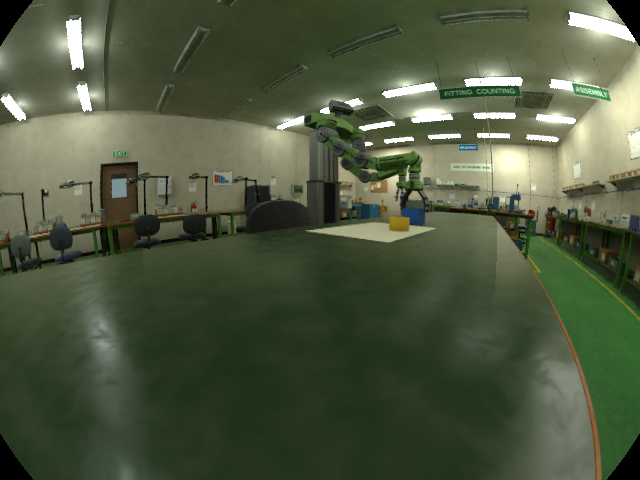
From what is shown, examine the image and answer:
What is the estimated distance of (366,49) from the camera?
8.665 feet

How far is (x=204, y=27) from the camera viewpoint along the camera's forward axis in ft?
5.822

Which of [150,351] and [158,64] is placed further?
[158,64]

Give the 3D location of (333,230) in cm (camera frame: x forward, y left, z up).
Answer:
(84.9, -5.1, 3.6)

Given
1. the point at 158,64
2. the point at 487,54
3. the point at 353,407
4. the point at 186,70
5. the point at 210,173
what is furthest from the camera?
the point at 210,173

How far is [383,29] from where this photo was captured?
2.064 meters

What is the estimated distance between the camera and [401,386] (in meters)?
0.114

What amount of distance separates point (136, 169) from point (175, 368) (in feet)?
19.751

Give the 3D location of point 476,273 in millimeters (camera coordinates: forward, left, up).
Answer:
(311, -261, -56)

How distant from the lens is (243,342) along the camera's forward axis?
0.165 meters

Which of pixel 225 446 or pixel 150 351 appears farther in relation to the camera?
pixel 150 351

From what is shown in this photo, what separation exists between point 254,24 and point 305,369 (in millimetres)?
3612

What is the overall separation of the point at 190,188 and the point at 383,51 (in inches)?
209.19

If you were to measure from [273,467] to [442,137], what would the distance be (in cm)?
887.0

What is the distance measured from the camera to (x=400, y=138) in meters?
7.713

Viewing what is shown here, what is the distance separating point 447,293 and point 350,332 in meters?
0.150

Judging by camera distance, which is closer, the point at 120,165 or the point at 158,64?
the point at 158,64

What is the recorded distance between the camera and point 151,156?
163.38 inches

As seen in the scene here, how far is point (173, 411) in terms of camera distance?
0.083 m

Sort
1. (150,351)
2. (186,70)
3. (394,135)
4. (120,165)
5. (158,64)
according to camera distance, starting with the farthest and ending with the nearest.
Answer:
(394,135), (120,165), (186,70), (158,64), (150,351)

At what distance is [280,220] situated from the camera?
0.939 m

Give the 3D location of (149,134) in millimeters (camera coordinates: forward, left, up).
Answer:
(3979, 4175, 2583)

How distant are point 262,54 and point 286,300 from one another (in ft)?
13.395
